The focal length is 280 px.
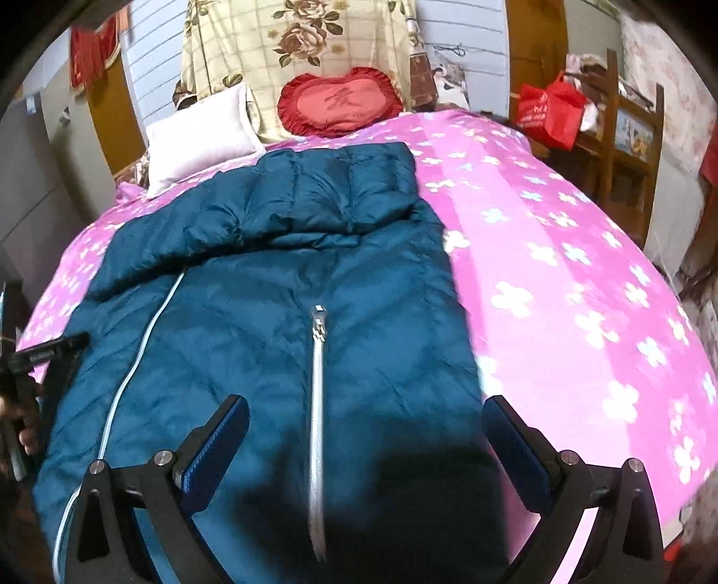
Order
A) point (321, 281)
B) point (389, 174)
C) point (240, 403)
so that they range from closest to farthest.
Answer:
point (240, 403) → point (321, 281) → point (389, 174)

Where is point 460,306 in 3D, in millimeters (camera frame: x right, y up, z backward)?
(70, 9, -188)

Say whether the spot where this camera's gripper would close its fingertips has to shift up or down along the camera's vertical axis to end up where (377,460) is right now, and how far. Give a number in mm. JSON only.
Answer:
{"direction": "down", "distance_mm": 37}

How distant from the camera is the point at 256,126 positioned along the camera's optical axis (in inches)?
30.28

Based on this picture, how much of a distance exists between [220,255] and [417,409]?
240 millimetres

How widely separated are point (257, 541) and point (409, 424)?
109 mm

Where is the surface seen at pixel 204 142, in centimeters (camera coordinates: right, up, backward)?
(-50.6, 56.6, -65.2)

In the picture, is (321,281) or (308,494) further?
(321,281)

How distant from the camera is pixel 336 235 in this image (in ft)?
0.825

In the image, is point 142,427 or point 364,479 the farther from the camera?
point 142,427

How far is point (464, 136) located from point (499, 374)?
61.2 cm

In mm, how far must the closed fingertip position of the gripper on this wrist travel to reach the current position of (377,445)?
32

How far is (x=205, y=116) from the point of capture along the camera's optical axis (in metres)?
0.644

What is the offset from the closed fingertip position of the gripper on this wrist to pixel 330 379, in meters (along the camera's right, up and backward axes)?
(-0.020, -0.001, -0.036)

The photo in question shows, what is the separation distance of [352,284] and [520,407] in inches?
5.87

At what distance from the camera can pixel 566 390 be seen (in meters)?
0.152

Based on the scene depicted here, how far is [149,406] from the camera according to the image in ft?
0.522

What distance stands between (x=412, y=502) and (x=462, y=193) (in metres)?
0.373

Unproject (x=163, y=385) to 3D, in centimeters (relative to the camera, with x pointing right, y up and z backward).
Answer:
(-15.3, -5.2, -16.9)

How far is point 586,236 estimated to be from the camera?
26.8 centimetres

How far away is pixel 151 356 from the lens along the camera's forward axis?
0.188 meters

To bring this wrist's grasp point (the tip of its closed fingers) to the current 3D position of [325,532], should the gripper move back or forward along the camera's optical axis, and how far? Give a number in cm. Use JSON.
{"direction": "back", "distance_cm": 2.1}

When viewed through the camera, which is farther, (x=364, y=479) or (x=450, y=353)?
(x=450, y=353)

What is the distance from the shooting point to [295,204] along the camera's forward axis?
25.0cm

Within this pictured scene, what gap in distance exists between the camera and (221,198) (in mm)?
266

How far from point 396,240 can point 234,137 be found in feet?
2.657

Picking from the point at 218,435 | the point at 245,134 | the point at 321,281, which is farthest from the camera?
the point at 245,134
